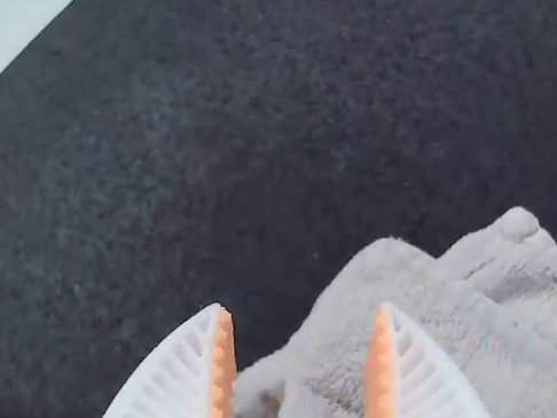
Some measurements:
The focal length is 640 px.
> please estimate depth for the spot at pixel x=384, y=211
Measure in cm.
25.1 cm
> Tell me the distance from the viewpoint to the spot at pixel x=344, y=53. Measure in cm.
29.1 cm
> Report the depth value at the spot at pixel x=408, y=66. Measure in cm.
27.5 cm
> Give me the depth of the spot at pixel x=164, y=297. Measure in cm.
27.3 cm
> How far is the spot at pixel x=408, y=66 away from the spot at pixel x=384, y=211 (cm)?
7.1 cm
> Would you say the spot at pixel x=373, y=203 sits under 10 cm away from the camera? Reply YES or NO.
NO
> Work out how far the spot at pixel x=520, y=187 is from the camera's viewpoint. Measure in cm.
23.4 cm
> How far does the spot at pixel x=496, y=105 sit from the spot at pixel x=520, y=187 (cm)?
3.9 cm
